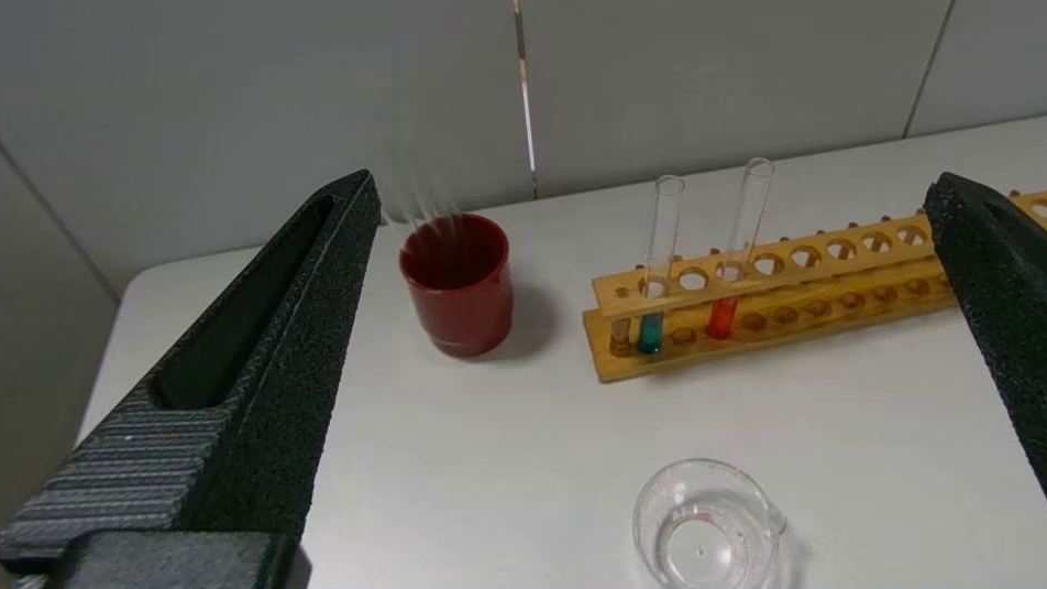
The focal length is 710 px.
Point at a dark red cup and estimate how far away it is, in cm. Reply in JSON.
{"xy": [453, 259], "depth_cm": 57.3}
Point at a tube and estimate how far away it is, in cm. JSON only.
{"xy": [761, 167], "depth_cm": 45.0}
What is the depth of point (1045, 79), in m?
0.749
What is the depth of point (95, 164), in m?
0.580
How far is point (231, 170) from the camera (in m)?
0.614
